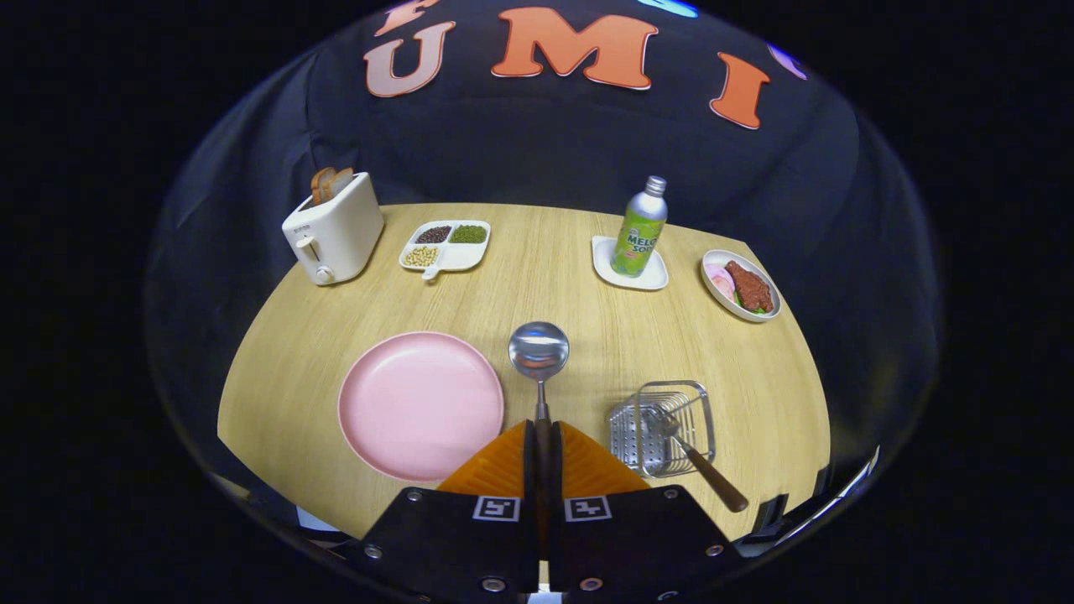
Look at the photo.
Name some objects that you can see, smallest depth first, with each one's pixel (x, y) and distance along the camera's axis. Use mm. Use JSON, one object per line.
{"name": "metal wire basket", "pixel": [629, 455], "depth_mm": 250}
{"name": "pink round plate", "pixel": [415, 407], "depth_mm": 282}
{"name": "white toaster", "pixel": [333, 240], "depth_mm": 339}
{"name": "bread slice", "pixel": [344, 177], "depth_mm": 348}
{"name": "green soda bottle", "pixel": [645, 217], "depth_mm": 356}
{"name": "brown meat", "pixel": [754, 294], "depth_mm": 414}
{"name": "white divided tray", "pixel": [450, 257], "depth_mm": 452}

